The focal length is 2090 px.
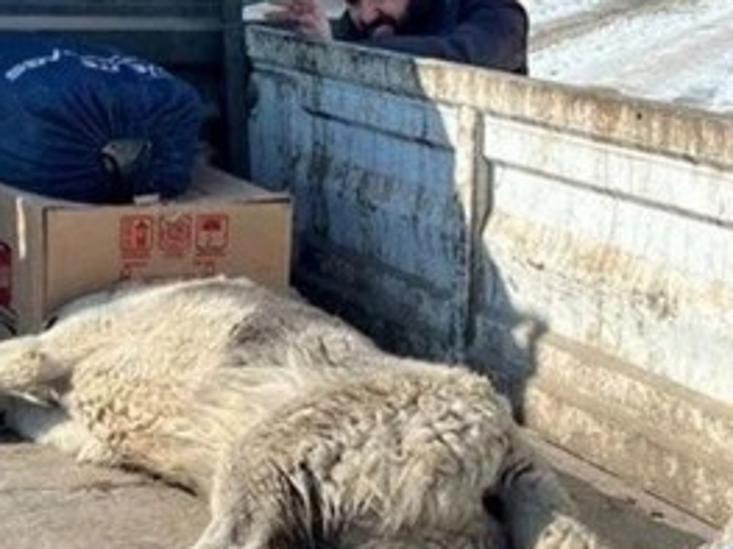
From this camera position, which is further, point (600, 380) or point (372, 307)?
point (372, 307)

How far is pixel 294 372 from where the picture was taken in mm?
5341

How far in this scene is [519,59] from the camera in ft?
26.3

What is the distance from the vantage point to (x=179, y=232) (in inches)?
263

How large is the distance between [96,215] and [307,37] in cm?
139

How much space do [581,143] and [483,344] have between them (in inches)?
30.4

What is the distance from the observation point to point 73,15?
7.77 metres

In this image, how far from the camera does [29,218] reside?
6581 millimetres

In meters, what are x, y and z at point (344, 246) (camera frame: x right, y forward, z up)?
(-0.08, 7.09, 0.09)

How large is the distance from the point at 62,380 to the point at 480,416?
150 centimetres

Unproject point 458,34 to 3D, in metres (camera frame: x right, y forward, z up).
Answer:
(0.32, 7.69, 0.86)

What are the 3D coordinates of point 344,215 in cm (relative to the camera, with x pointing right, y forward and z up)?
(-8, 712, 20)

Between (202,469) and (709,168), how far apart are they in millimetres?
1451

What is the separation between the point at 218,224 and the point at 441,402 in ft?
6.61

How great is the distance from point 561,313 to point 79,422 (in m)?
1.36

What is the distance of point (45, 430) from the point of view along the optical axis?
585cm

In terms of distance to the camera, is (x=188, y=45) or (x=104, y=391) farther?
(x=188, y=45)

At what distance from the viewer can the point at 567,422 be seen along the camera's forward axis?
5839mm

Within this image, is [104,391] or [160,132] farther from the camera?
[160,132]

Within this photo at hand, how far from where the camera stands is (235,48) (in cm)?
790

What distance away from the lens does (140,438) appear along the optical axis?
553 cm
